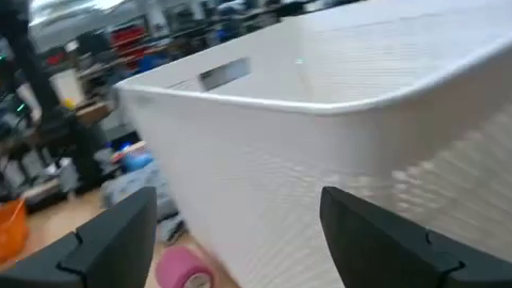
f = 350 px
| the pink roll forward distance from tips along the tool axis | 169 mm |
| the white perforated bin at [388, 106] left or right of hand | Right |
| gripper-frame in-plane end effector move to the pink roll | 37 mm left, 179 mm down |
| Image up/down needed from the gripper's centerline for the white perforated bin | Up |
